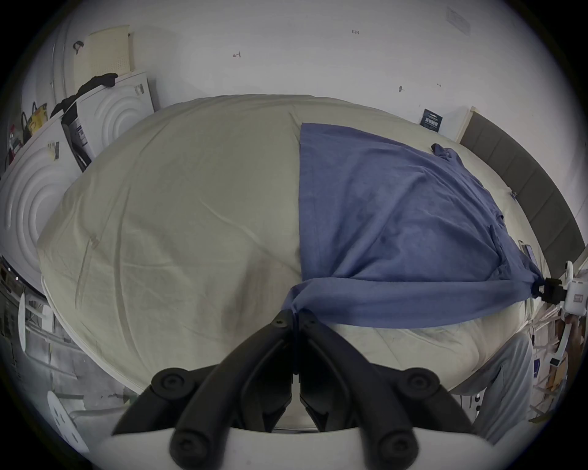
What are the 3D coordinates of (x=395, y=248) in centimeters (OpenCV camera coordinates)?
(11.4, 1.5, 17.5)

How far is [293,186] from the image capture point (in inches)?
9.44

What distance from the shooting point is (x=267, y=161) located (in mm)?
277

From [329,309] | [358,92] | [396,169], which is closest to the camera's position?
[329,309]

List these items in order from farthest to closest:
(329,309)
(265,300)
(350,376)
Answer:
(265,300)
(329,309)
(350,376)

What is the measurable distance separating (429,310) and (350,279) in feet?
0.322

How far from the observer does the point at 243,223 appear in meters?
0.197

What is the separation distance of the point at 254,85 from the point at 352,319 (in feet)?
3.882

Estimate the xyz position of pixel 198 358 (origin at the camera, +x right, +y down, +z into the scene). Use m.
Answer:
(-0.082, 0.105, 0.109)

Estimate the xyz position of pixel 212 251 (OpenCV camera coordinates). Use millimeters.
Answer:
(-88, 17, 173)

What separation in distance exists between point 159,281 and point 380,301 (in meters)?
0.218

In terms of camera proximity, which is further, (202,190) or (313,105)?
(313,105)

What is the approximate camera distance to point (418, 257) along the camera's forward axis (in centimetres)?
17.3

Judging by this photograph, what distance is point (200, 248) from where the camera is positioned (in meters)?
0.174

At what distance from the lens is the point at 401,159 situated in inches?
12.45

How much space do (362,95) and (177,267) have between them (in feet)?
3.916

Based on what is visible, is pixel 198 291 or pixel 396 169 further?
pixel 396 169

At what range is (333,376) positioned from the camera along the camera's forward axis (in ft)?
0.176

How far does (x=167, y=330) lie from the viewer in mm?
118

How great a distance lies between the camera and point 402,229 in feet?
0.631

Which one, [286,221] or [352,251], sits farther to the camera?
[286,221]

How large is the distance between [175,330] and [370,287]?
17.9cm

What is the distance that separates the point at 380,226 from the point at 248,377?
0.195 meters
